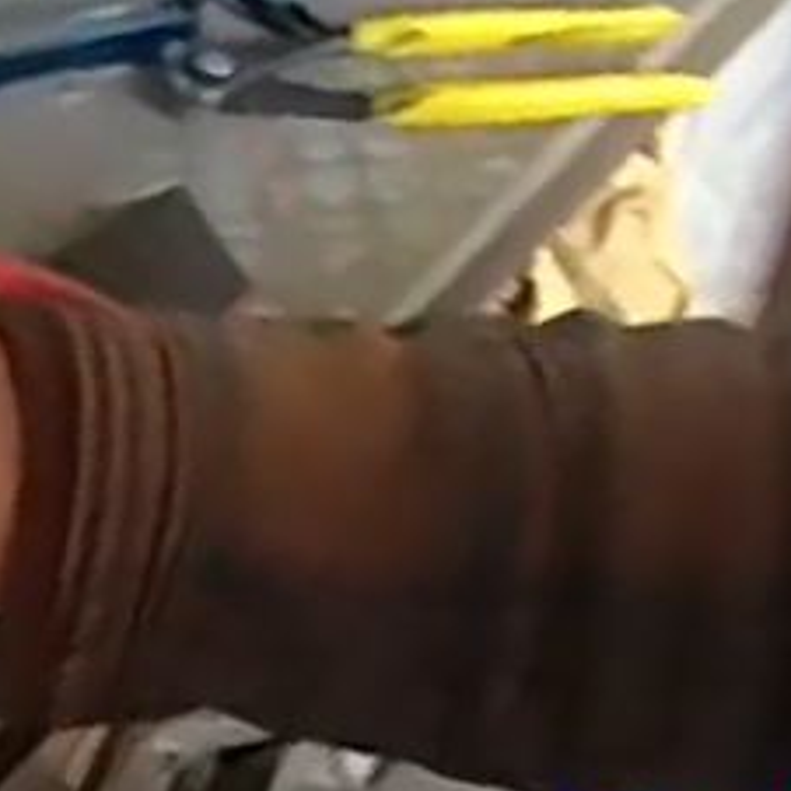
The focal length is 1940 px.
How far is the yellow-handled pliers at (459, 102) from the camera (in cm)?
60.3
